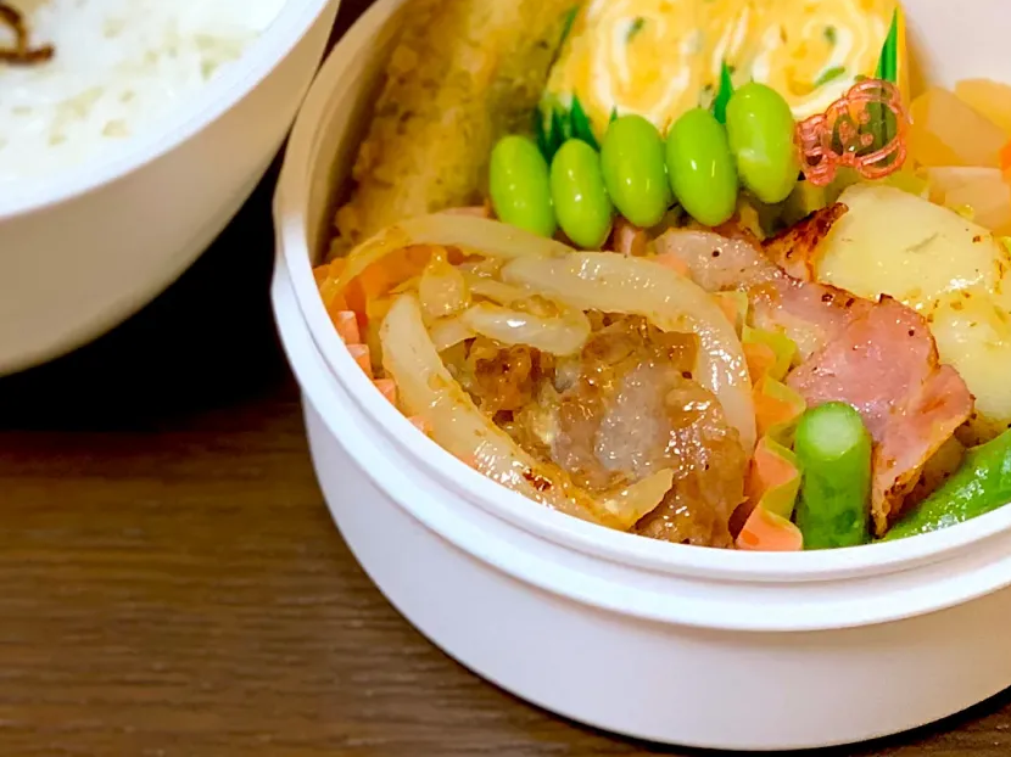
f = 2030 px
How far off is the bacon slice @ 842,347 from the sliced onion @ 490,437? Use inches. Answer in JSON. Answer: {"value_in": 1.9}
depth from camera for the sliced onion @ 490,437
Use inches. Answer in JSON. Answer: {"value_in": 10.3}
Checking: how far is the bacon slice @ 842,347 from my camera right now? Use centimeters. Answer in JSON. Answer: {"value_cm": 27.2}
